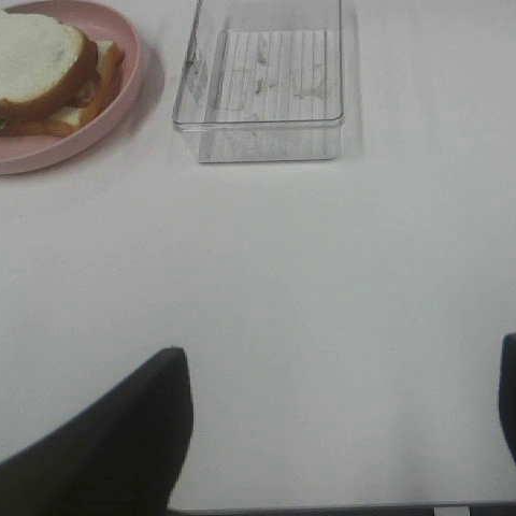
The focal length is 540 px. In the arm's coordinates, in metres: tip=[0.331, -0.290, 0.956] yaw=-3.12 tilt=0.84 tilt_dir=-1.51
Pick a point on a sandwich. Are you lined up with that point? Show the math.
Sandwich: at (53, 74)
Where the gripper would land if lowered straight down: (343, 462)
Error right in the picture ≈ -0.229 m
Error up in the picture ≈ 0.290 m
Picture right, in the arm's axes = (cos(yaw), sin(yaw)) = (cos(-3.12), sin(-3.12)) = (-1.000, -0.022)
Picture up, in the arm's axes = (-sin(yaw), cos(yaw)) = (0.022, -1.000)
Move = error right × picture right + error up × picture up = -0.229 × (-1.000, -0.022) + 0.290 × (0.022, -1.000) = (0.235, -0.285) m
Target = tip + move = (0.331, -0.290) + (0.235, -0.285) = (0.566, -0.575) m
Length of the move = √(0.235² + (-0.285)²) = 0.369 m
Lined up (within 0.02 m)? 0.369 ≥ 0.02, so no
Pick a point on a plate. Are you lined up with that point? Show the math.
Plate: at (27, 153)
Where the gripper would land if lowered straight down: (343, 462)
Error right in the picture ≈ -0.262 m
Error up in the picture ≈ 0.246 m
Picture right, in the arm's axes = (cos(yaw), sin(yaw)) = (cos(-3.12), sin(-3.12)) = (-1.000, -0.022)
Picture up, in the arm's axes = (-sin(yaw), cos(yaw)) = (0.022, -1.000)
Move = error right × picture right + error up × picture up = -0.262 × (-1.000, -0.022) + 0.246 × (0.022, -1.000) = (0.267, -0.240) m
Target = tip + move = (0.331, -0.290) + (0.267, -0.240) = (0.598, -0.530) m
Length of the move = √(0.267² + (-0.240)²) = 0.359 m
Lined up (within 0.02 m)? 0.359 ≥ 0.02, so no
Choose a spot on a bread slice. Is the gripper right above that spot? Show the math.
Bread slice: at (84, 106)
Where the gripper would land if lowered straight down: (343, 462)
Error right in the picture ≈ -0.215 m
Error up in the picture ≈ 0.282 m
Picture right, in the arm's axes = (cos(yaw), sin(yaw)) = (cos(-3.12), sin(-3.12)) = (-1.000, -0.022)
Picture up, in the arm's axes = (-sin(yaw), cos(yaw)) = (0.022, -1.000)
Move = error right × picture right + error up × picture up = -0.215 × (-1.000, -0.022) + 0.282 × (0.022, -1.000) = (0.221, -0.277) m
Target = tip + move = (0.331, -0.290) + (0.221, -0.277) = (0.552, -0.567) m
Length of the move = √(0.221² + (-0.277)²) = 0.354 m
Lined up (within 0.02 m)? 0.354 ≥ 0.02, so no
